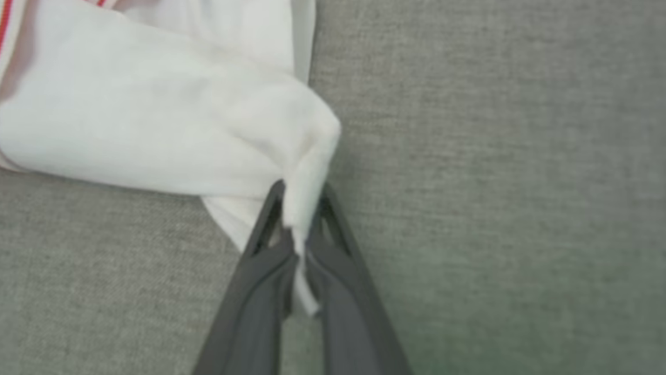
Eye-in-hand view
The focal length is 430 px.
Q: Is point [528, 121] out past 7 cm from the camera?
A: Yep.
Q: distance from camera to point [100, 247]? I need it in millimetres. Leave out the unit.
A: 115
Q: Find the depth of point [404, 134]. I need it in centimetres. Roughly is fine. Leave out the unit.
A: 12
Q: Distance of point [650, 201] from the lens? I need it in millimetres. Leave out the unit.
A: 107
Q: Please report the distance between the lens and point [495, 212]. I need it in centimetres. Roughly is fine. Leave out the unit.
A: 11
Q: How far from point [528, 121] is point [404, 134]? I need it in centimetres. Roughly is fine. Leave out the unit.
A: 3
